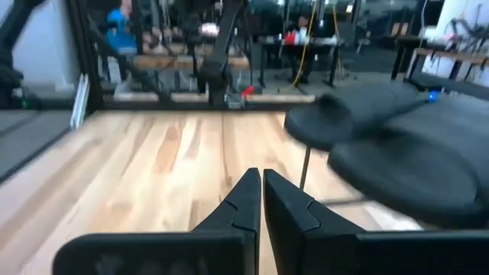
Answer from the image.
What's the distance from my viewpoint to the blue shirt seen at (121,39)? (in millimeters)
1980 mm

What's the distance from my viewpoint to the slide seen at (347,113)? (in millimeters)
238 mm

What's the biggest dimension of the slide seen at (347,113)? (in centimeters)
12.8 cm

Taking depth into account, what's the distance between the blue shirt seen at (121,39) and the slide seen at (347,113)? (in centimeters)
218.0 cm

